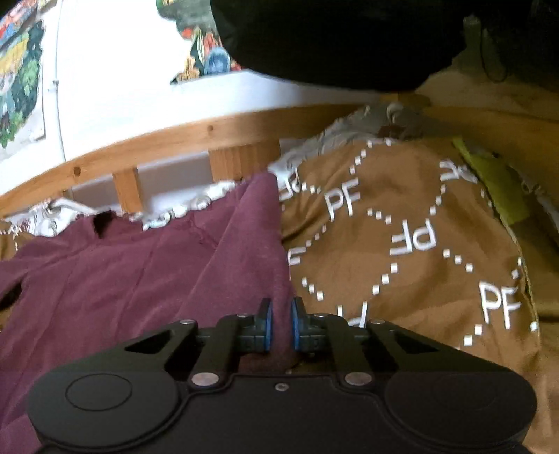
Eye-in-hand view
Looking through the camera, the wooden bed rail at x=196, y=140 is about 390 millimeters away.
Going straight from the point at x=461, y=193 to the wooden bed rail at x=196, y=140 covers 383 millimeters.
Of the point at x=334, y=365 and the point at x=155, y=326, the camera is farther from the point at x=155, y=326.
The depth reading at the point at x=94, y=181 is 400 millimeters.
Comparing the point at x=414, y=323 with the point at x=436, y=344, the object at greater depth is the point at x=414, y=323.
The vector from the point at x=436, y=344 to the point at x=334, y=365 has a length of 34 millimeters.
